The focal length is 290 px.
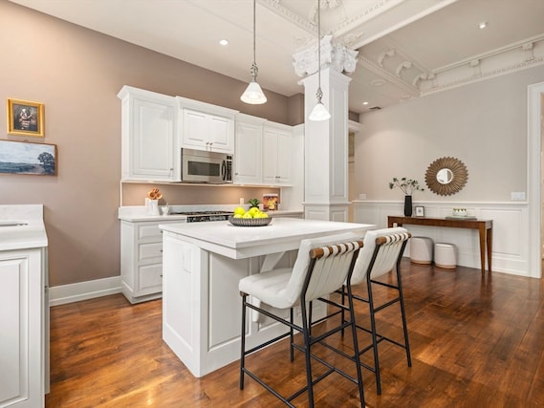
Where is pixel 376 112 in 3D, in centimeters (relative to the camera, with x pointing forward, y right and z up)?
(592, 215, 190)

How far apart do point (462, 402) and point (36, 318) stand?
88.0 inches

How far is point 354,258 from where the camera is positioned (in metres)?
1.60

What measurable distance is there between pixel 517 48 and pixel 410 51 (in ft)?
4.83

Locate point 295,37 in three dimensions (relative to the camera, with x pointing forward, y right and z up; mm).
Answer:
(3432, 285, 1984)

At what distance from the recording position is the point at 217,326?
1884 millimetres

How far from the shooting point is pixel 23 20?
9.74 feet

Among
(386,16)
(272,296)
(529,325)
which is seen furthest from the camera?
(386,16)

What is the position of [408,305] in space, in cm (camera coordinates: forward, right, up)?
(297, 142, -105)

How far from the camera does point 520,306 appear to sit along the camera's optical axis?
2.93m

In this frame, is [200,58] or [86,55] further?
[200,58]

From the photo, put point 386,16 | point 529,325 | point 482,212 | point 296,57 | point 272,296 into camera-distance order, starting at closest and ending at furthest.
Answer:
point 272,296
point 529,325
point 386,16
point 296,57
point 482,212

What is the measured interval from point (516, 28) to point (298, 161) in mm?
3330

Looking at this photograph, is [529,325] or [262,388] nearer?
[262,388]

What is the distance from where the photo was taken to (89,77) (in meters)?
3.33

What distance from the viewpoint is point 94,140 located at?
336cm

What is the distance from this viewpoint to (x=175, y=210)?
398cm

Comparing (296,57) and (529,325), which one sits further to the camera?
(296,57)

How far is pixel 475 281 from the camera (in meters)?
3.84

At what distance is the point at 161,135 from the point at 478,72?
15.9 feet

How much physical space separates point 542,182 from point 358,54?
10.7 feet

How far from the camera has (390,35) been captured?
3715 millimetres

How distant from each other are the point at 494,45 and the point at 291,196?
12.1ft
